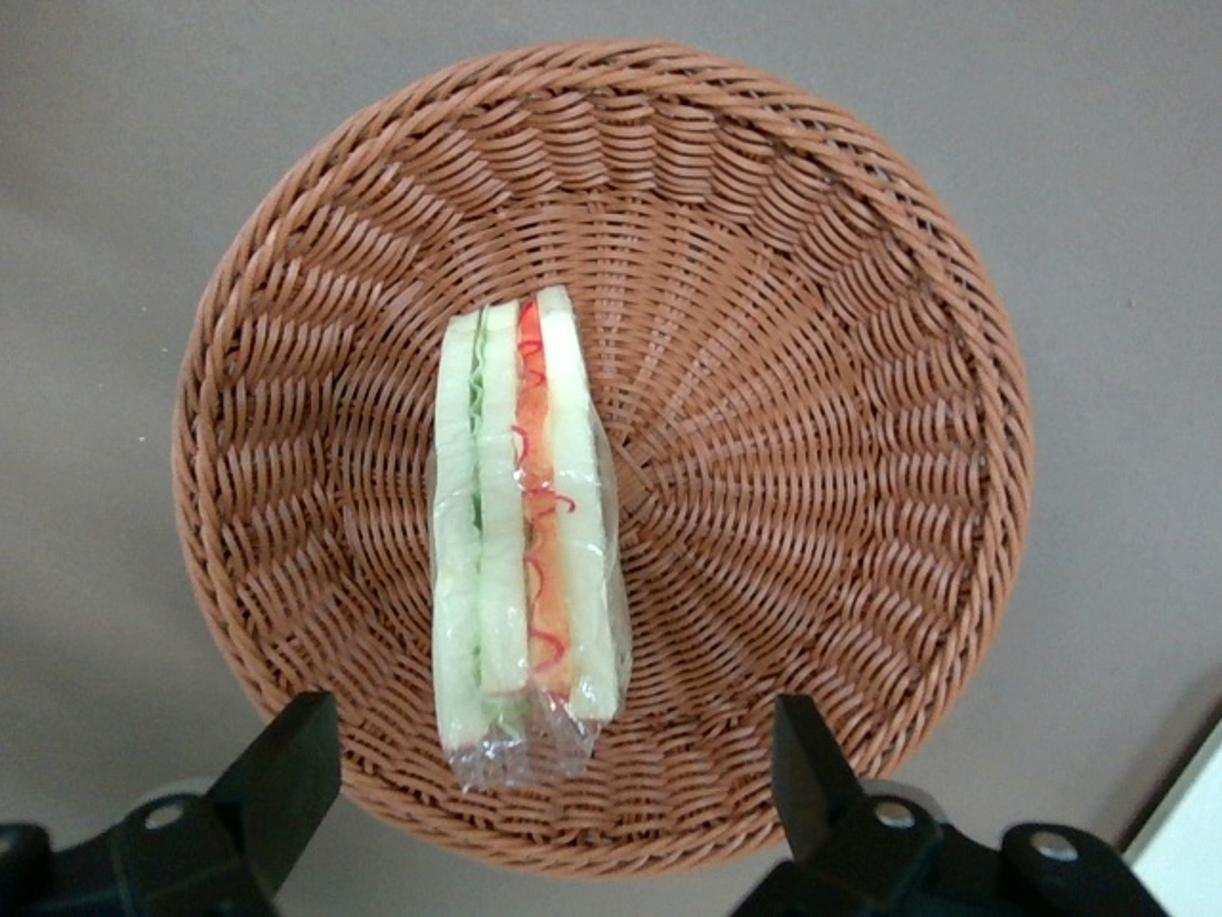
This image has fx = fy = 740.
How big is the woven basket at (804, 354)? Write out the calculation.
Physical size ≈ 28.8 cm
Edges: (174, 459), (1030, 459)
Apparent size = 1030 - 174 = 856 px
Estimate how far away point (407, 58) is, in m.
0.274
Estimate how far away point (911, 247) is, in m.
0.231
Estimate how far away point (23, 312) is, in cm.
29.2
